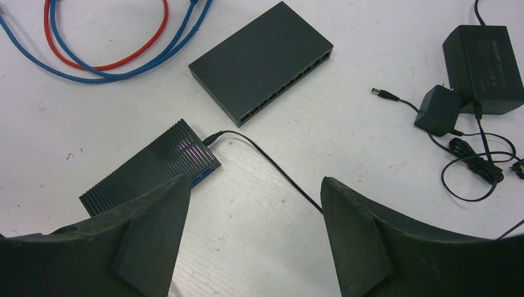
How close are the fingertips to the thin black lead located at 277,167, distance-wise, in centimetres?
Approximately 16.7 cm.
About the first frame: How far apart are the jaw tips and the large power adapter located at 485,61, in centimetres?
33.6 cm from the fingertips.
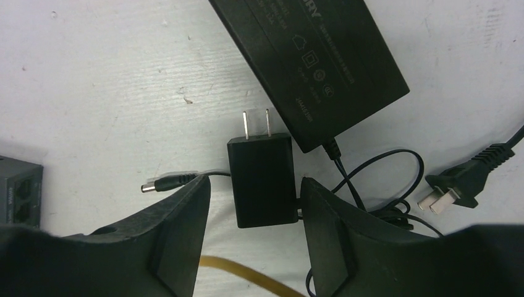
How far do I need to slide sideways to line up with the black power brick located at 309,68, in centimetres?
Just about 2.6 cm to the right.
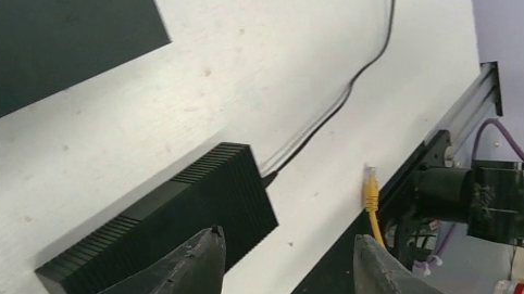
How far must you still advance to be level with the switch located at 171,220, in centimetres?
Something like 7.1 cm.
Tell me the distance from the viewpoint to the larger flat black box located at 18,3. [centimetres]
19.8 cm, roughly.
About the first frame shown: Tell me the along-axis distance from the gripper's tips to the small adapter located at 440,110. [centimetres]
Looks like 14.6 cm.
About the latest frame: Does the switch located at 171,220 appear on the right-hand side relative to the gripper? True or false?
False
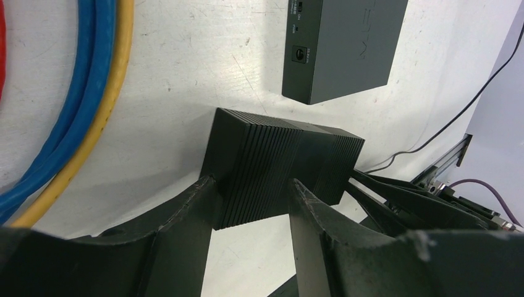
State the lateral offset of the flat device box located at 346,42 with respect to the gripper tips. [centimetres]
5.8 cm to the right or so.
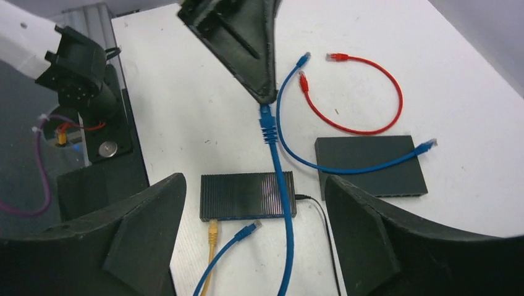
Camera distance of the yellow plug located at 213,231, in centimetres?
Estimated at 38.2 cm.
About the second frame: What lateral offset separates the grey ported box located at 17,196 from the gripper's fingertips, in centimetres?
Just about 14.6 cm to the left.
